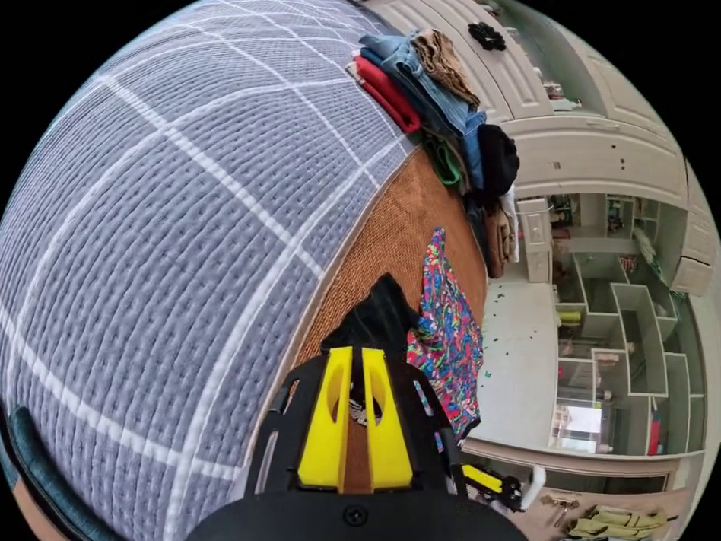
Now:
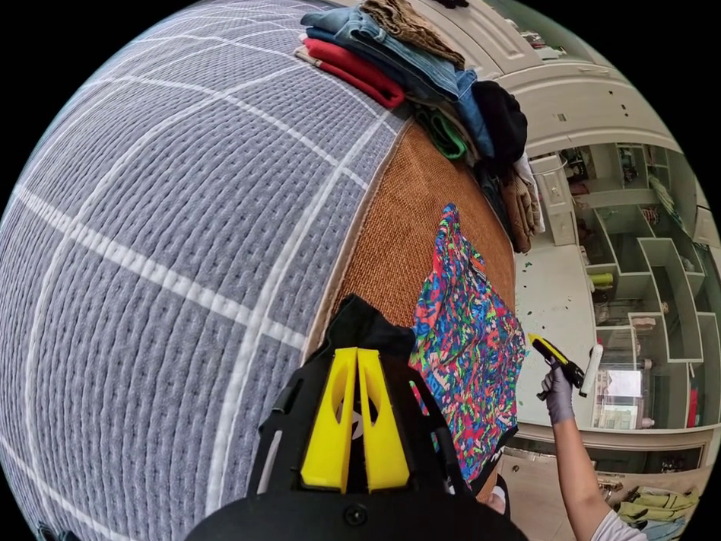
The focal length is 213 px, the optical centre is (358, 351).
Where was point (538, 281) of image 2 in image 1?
[508, 312]
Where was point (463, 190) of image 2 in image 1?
[451, 212]
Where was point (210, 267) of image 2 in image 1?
[269, 199]
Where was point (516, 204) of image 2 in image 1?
[496, 233]
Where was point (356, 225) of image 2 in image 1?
[367, 210]
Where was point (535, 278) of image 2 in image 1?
[505, 308]
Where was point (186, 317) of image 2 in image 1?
[245, 223]
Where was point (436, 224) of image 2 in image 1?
[424, 231]
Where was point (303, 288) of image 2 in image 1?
[326, 237]
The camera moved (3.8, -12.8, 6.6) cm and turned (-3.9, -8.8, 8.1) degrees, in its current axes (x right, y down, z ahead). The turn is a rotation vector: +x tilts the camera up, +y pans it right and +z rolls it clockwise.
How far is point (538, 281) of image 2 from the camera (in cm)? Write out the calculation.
Match in image 1: (508, 312)
Lens distortion: too large to triangulate
Depth ≈ 193.0 cm
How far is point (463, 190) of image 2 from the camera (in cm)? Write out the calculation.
Match in image 1: (451, 212)
Lens distortion: too large to triangulate
Depth ≈ 61.8 cm
